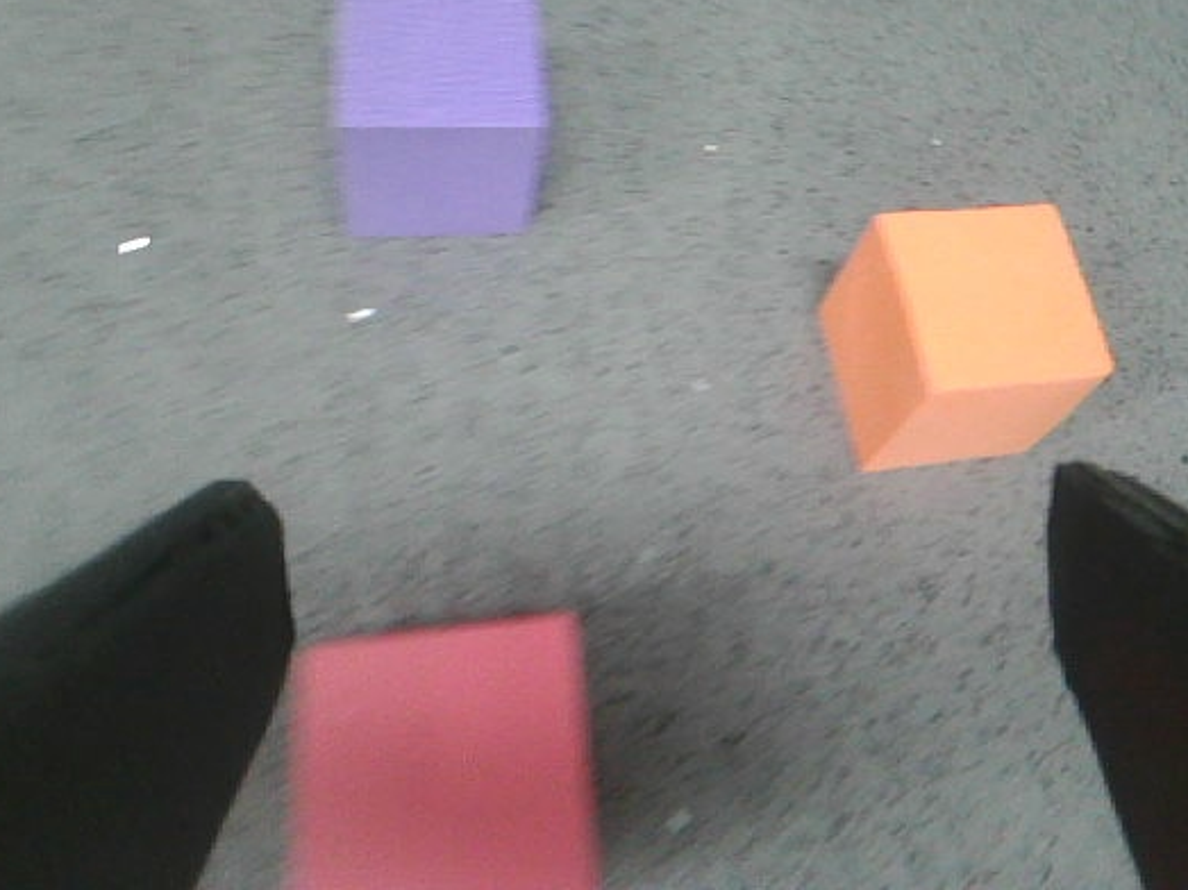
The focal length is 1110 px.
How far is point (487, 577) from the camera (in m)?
0.319
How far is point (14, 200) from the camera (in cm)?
35.5
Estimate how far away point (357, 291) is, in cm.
35.9
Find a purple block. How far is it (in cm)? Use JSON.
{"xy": [441, 105], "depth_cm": 32.8}
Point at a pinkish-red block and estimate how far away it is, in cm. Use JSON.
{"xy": [441, 741], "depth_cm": 24.3}
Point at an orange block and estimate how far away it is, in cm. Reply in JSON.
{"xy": [961, 323], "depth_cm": 32.0}
